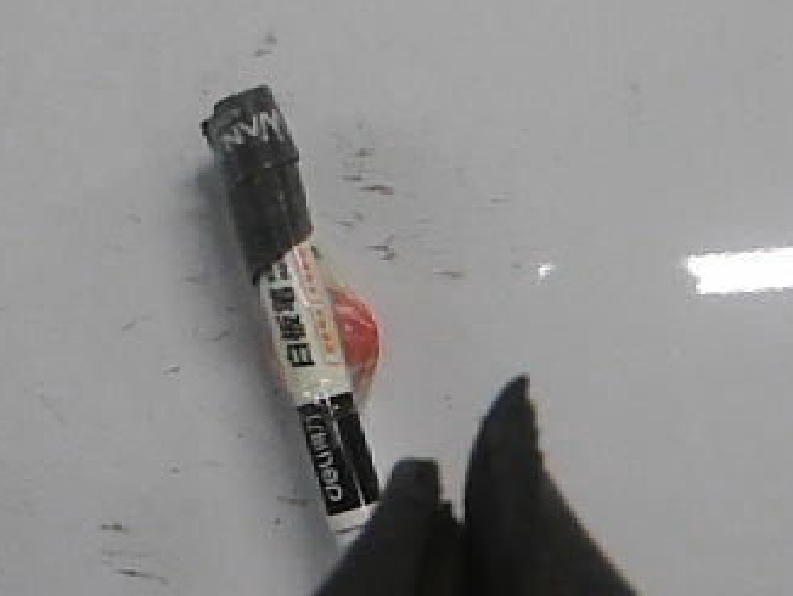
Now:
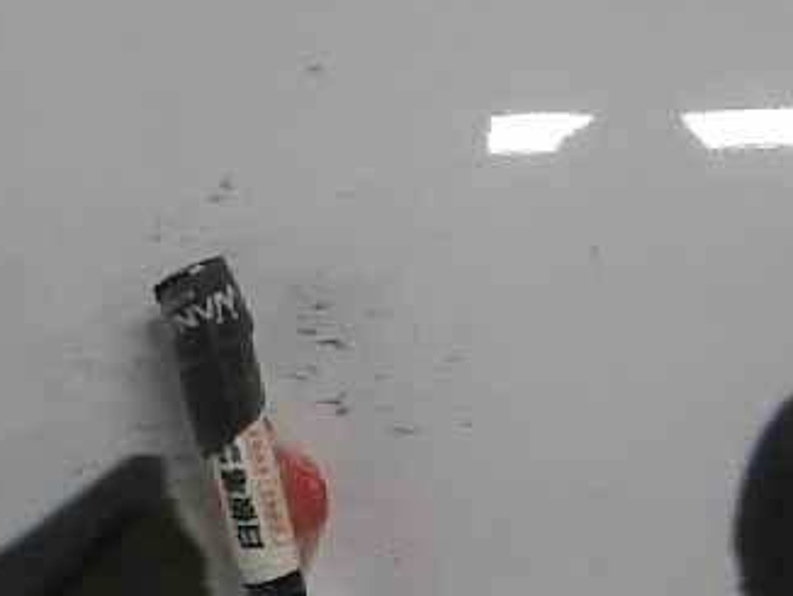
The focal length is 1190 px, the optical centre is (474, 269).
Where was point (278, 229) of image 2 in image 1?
[322, 80]
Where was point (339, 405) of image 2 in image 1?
[386, 249]
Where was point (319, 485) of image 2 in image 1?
[371, 324]
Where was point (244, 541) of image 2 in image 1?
[294, 360]
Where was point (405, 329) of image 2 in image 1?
[449, 173]
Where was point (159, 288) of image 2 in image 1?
[206, 122]
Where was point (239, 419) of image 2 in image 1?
[287, 237]
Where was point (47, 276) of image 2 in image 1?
[98, 131]
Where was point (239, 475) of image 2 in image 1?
[288, 293]
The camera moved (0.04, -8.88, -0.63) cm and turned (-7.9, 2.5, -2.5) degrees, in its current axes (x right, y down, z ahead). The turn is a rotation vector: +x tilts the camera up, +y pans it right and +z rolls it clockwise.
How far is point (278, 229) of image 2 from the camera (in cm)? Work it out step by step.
Same point in image 1: (322, 80)
Lens distortion: small
Without the rotation = (322, 80) rotated by (7.9, -2.5, 2.5) degrees = (275, -103)
Parallax in y = -103 − 229 = -332 px
Pixels from centre = -103 − 269 = -372 px
Depth = (focal length × move down − pixels from centre × move ahead) ÷ parallax = (1190 × (-8.88) − (-372) × (-0.63)) ÷ (-332) = (-10567.2 − 234.36) ÷ (-332) = -10801.56 ÷ (-332) = 32.5 cm
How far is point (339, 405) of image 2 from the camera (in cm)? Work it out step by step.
Same point in image 1: (386, 249)
Lens distortion: small
Without the rotation = (386, 249) rotated by (7.9, -2.5, 2.5) degrees = (337, 78)
Parallax in y = 78 − 405 = -327 px
Pixels from centre = 78 − 269 = -191 px
Depth = (focal length × move down − pixels from centre × move ahead) ÷ parallax = (1190 × (-8.88) − (-191) × (-0.63)) ÷ (-327) = (-10567.2 − 120.33) ÷ (-327) = -10687.53 ÷ (-327) = 32.7 cm
